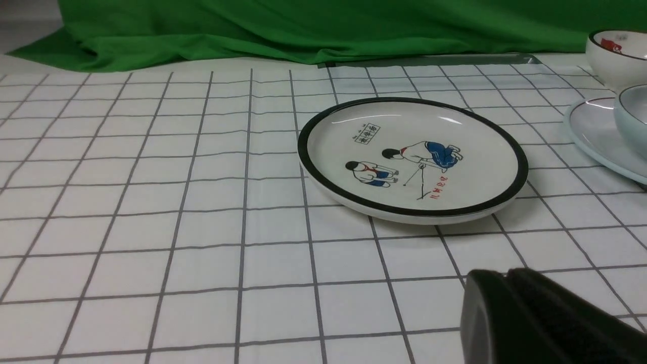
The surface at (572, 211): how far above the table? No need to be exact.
~0.00 meters
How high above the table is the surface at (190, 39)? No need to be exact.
~0.02 meters
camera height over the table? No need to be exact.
~0.22 meters
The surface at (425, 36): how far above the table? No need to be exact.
~0.02 meters
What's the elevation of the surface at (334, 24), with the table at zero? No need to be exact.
~0.04 meters
